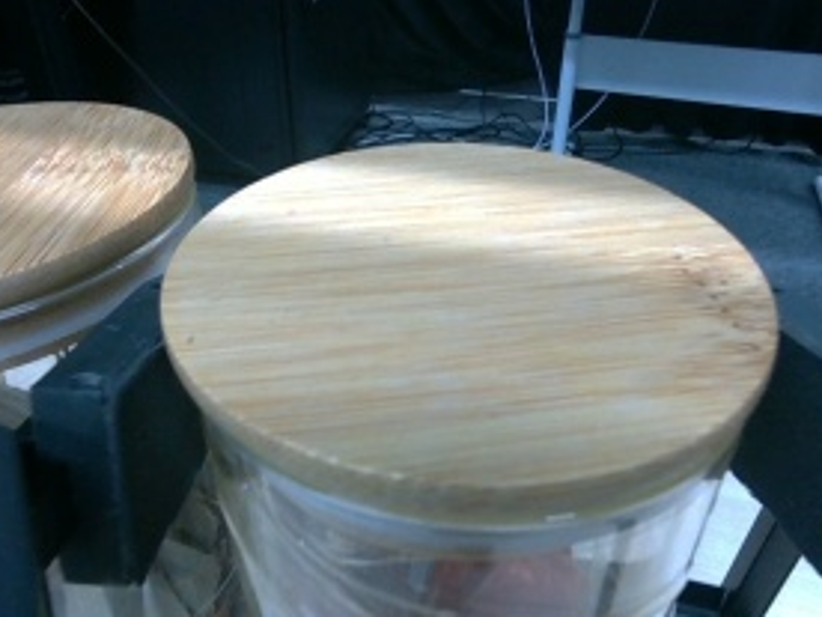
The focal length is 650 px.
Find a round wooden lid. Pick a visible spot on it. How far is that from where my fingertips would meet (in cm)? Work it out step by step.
Where the fingertips would meet: pixel (449, 296), depth ≈ 11.2 cm
Round wooden lid: pixel (472, 323), depth ≈ 6.7 cm
Ahead = object depth - fingertip depth = 6.7 - 11.2 = -4.5 cm
Right of the fingertips ≈ -0.1 cm
Down from the fingertips ≈ 0.0 cm
Straight-line distance = √(ahead² + right² + down²) = √((-4.5)² + (-0.1)² + 0.0²) = 4.5 cm
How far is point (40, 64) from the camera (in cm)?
137.2
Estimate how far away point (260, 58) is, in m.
1.54
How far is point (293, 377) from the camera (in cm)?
6.1
